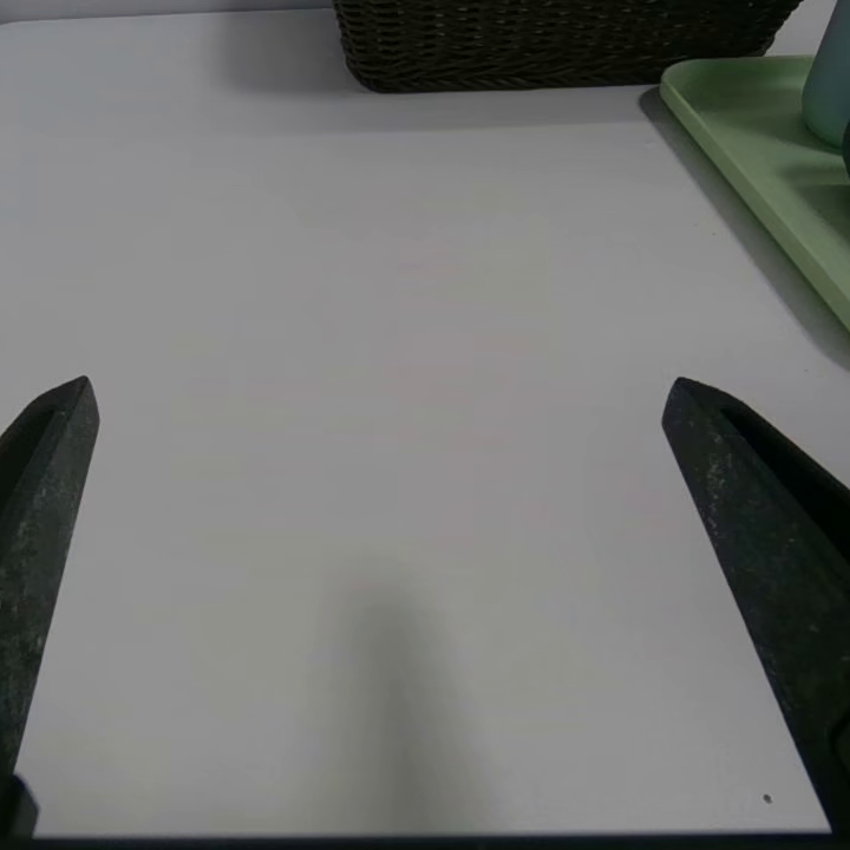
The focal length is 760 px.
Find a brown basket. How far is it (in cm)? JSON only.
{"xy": [424, 45], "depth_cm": 40.6}
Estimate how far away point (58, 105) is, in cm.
44.0
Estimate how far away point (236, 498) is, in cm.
23.1
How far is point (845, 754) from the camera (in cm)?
7.8
